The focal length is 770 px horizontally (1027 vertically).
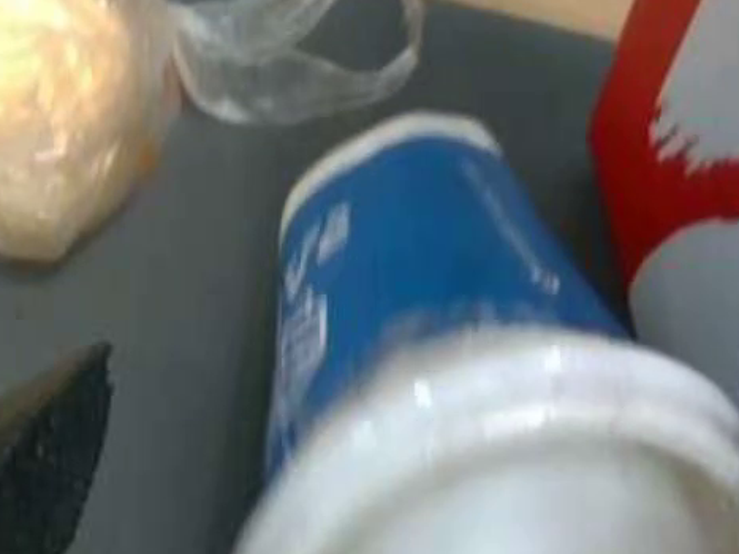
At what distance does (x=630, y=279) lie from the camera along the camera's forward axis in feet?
0.754

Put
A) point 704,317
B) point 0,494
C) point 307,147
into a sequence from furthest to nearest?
point 307,147
point 704,317
point 0,494

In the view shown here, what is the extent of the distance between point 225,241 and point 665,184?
0.126 metres

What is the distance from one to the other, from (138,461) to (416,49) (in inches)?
7.05

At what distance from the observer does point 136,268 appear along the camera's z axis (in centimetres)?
21.6

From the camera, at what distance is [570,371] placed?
10.1 centimetres

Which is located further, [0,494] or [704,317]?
[704,317]

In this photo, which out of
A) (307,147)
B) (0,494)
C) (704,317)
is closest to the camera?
(0,494)

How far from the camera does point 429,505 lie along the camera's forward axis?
9.9cm

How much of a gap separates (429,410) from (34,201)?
140 millimetres

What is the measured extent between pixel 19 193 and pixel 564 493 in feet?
0.508

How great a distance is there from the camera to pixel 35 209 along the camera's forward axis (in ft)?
0.652

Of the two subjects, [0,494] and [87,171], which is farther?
[87,171]

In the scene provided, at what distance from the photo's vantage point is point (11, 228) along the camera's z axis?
0.198 metres

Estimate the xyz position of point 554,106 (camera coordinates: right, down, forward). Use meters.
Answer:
(0.072, -0.050, 0.302)

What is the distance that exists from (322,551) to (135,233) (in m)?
0.143

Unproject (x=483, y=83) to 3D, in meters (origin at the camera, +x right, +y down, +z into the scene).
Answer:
(0.044, -0.057, 0.303)

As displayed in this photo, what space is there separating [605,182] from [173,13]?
0.502ft

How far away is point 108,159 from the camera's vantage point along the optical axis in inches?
8.39

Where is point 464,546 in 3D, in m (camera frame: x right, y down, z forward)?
(0.012, 0.026, 0.098)

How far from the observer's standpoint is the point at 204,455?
0.604ft

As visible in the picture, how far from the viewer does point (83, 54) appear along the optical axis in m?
0.205
